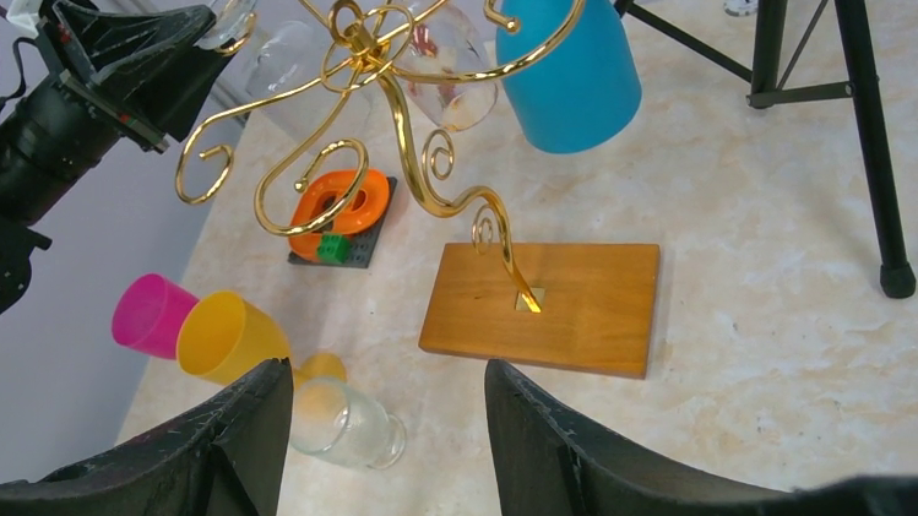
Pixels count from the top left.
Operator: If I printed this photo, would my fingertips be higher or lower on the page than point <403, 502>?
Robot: Higher.
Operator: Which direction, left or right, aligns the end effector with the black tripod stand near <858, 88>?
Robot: Right.
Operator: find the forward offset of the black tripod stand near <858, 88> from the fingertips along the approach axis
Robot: Around 225 millimetres.
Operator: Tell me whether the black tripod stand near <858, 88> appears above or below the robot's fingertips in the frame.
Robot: Above.
